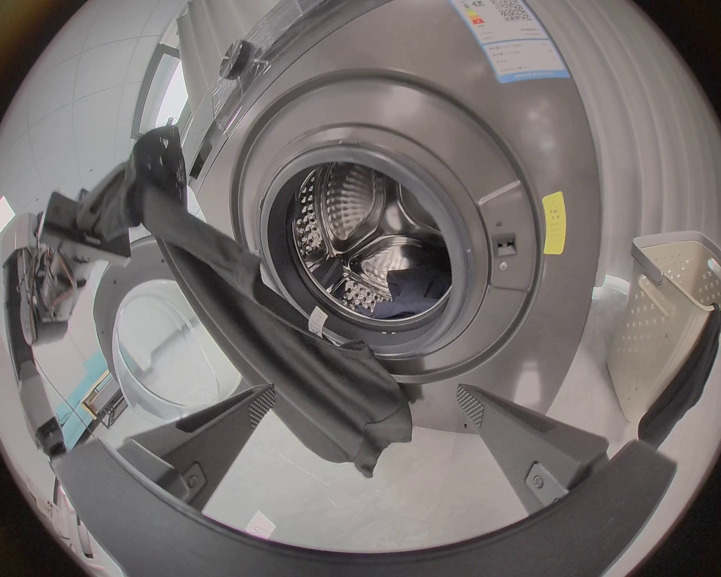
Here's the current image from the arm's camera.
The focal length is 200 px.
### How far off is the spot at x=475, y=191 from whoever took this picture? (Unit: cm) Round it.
15 cm

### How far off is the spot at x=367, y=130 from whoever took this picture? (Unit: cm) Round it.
16 cm

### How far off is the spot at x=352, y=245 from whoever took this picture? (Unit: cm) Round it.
60 cm

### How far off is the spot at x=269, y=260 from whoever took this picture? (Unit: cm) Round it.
32 cm

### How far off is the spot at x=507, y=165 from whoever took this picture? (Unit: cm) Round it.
12 cm

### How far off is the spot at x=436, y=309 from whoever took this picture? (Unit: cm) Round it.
30 cm

